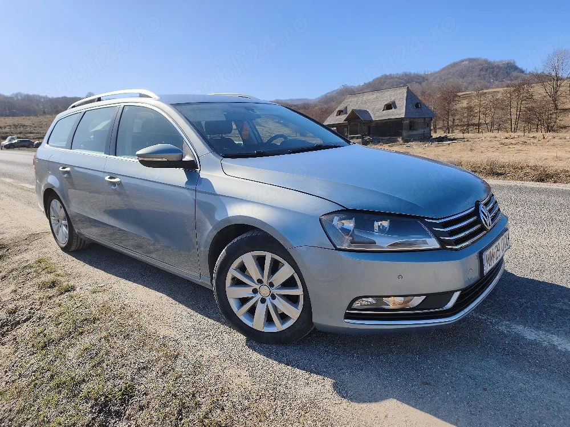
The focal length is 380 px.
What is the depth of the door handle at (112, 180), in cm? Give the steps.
Edge pixels: (104, 178), (121, 182)
Physical size ≈ 12.4 cm
Size in the image = √((121 − 104)² + (182 − 178)²) = 17 px
Distance = focal length × physical size / size in the image = 380 × 12.4 / 17 = 277.2 cm
